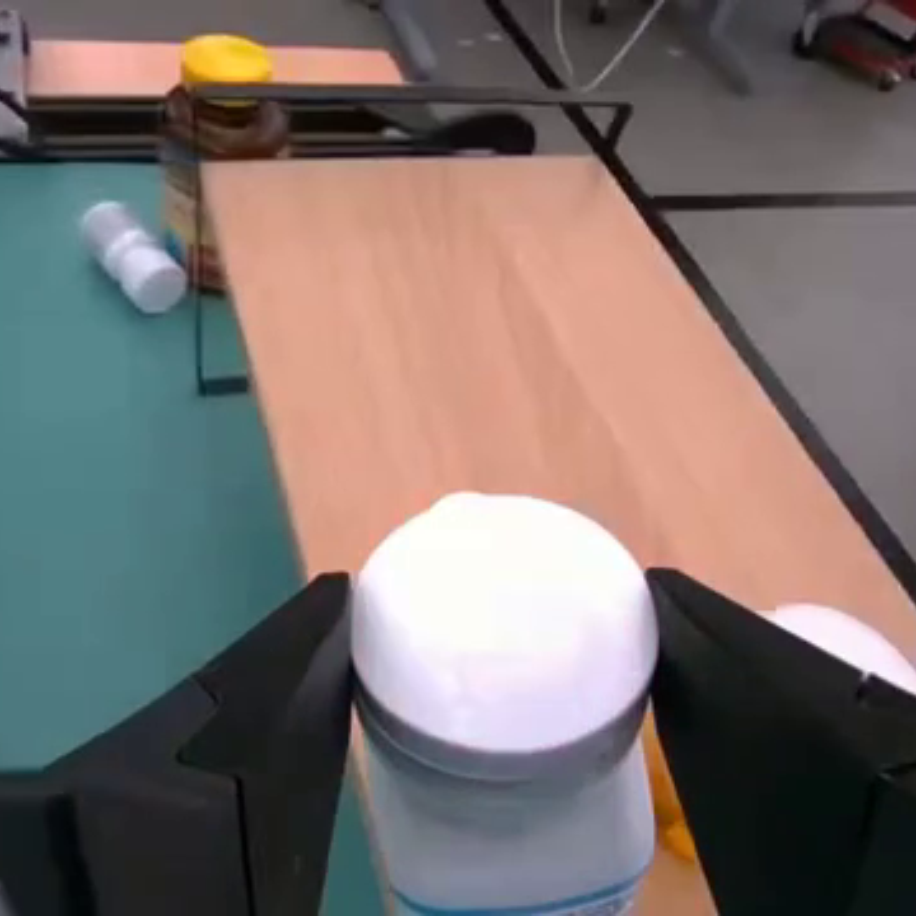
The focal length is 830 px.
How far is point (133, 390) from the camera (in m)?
0.45
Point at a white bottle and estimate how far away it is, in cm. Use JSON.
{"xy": [502, 599], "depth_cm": 9.5}
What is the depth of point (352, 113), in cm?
63.8
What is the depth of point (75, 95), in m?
0.58
